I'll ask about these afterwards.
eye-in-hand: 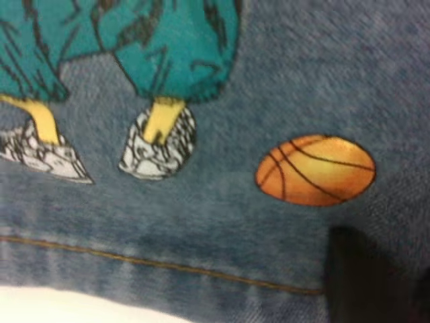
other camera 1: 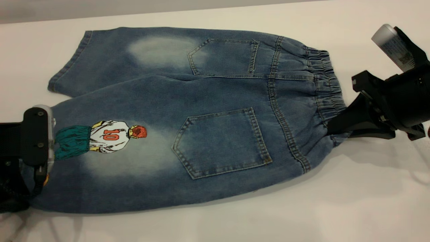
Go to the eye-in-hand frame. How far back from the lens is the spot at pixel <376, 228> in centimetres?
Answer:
around 10.4 cm
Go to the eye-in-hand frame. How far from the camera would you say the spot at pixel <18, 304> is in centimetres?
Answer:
around 12.8 cm
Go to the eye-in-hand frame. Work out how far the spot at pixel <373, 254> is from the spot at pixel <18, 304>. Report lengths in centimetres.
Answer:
around 10.6 cm
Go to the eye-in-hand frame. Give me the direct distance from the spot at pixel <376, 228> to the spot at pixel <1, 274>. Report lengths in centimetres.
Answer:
around 10.7 cm
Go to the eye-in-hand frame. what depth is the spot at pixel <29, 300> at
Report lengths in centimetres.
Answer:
around 12.7 cm
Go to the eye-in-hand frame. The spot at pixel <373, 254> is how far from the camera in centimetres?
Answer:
around 10.8 cm
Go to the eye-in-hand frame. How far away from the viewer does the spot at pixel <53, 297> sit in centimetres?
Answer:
around 12.7 cm
